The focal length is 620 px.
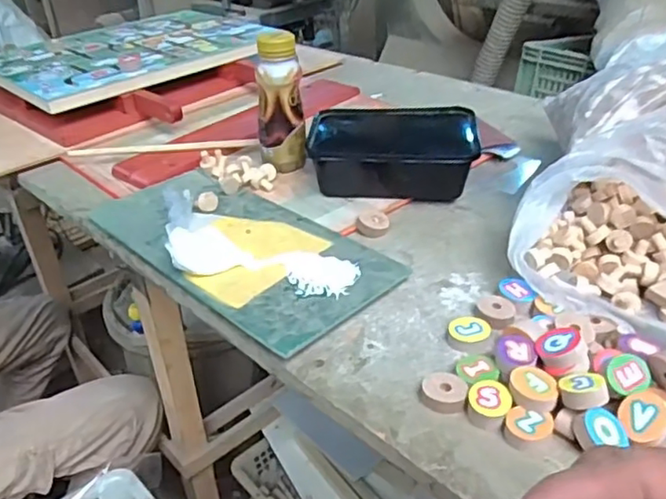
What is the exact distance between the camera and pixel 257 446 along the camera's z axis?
104.8 cm

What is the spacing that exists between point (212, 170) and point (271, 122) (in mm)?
87

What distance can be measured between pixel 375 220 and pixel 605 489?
43.1 centimetres

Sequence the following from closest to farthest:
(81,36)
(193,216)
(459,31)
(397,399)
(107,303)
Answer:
1. (397,399)
2. (193,216)
3. (81,36)
4. (107,303)
5. (459,31)

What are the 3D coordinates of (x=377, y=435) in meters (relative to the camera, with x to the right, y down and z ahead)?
(0.028, 0.119, 0.397)

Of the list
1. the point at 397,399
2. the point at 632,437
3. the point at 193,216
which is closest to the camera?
the point at 632,437

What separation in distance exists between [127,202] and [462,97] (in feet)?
1.630

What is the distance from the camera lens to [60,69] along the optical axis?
2.855ft

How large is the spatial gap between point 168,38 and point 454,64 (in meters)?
1.558

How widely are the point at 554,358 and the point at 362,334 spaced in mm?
139

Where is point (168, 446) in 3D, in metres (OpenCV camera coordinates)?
(-0.254, 0.304, 0.946)

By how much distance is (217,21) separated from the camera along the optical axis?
3.545 ft

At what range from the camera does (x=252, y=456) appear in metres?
1.030

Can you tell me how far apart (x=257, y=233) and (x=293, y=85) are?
7.04 inches

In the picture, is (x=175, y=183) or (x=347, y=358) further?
(x=175, y=183)

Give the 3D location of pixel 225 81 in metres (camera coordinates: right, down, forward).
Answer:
(-0.166, -0.257, 0.941)

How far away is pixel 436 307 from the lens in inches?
19.87

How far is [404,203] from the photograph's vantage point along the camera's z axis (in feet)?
2.105

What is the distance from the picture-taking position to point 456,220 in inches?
24.63

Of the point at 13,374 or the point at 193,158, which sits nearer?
the point at 193,158

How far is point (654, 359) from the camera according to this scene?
407mm

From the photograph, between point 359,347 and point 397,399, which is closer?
point 397,399

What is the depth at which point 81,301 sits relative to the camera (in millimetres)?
1291
